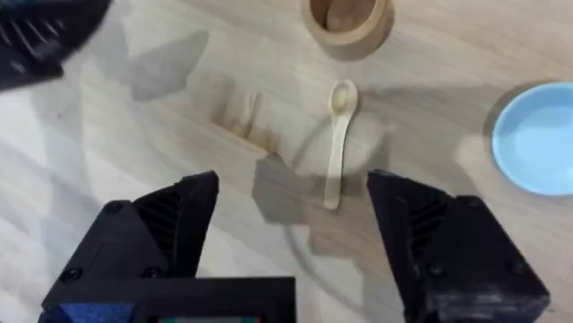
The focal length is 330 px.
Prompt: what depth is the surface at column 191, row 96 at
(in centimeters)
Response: About 32.0 centimeters.

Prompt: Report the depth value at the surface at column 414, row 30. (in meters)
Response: Maybe 0.259 meters.

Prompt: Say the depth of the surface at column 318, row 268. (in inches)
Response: That's 11.8 inches.

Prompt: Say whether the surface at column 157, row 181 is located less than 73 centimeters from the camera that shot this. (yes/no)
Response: yes

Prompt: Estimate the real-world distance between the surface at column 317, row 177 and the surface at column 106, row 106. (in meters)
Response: Estimated: 0.239 meters.

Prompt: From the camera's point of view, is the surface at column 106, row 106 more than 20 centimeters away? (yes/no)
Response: yes

